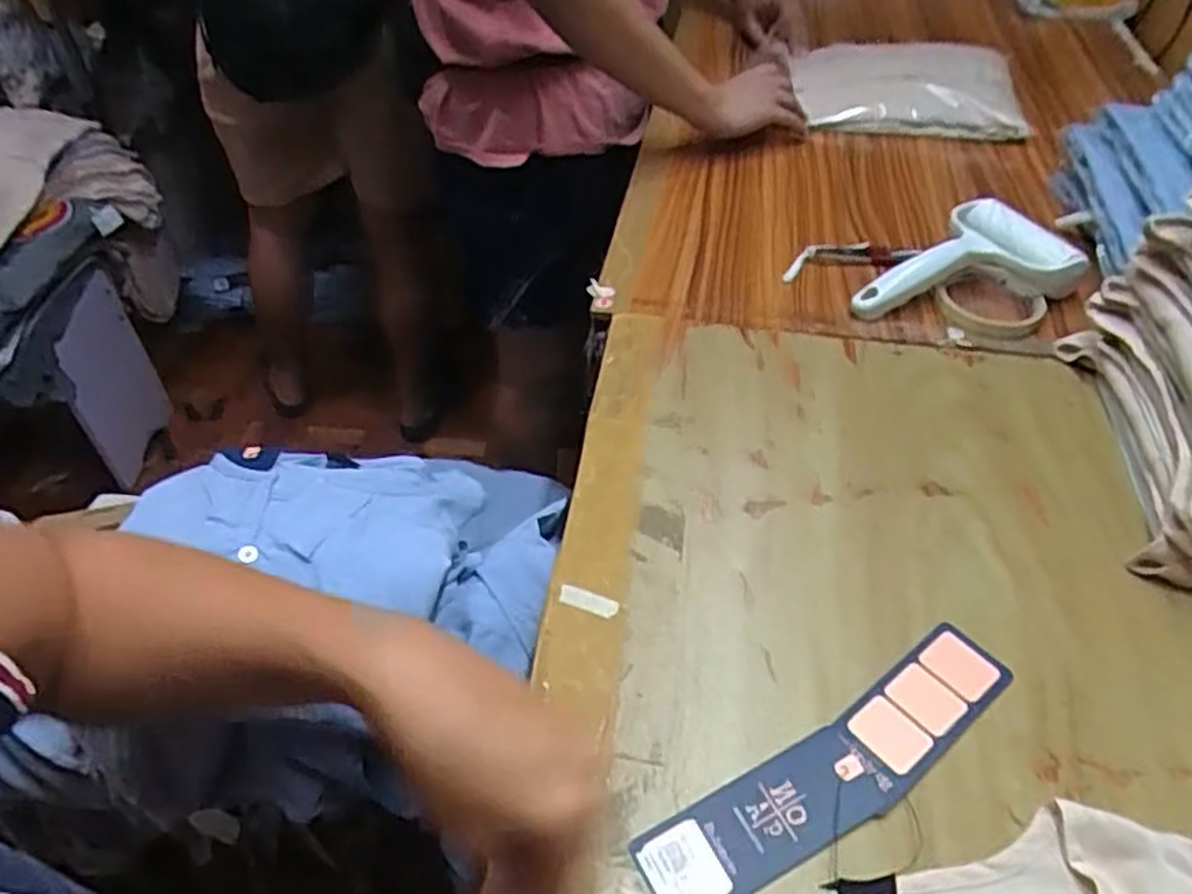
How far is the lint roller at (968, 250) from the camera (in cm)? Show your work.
Edges: (851, 297), (1087, 270)
Actual span ≈ 19.5 cm
Apparent span = √((1087 − 851)² + (297 − 270)²) = 238 px
Focal length ≈ 820 px
Distance from the camera = focal length × actual span / apparent span = 820 × 19.5 / 238 = 67.2 cm
